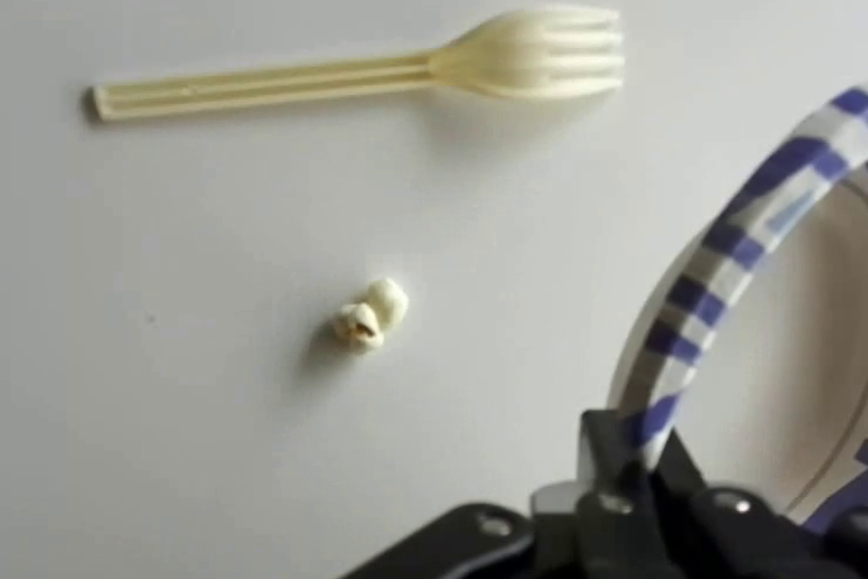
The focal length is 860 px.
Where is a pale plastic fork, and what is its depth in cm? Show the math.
Position in the image: (539, 55)
Edge pixels: (95, 104), (621, 45)
Apparent size = sqrt((621 - 95)**2 + (104 - 45)**2) = 529 px
Actual size ~ 14.7 cm
Distance from the camera = focal length * actual size / apparent size = 860 * 14.7 / 529 = 23.9 cm
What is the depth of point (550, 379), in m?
0.281
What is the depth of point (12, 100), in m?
0.204
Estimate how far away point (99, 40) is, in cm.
20.8
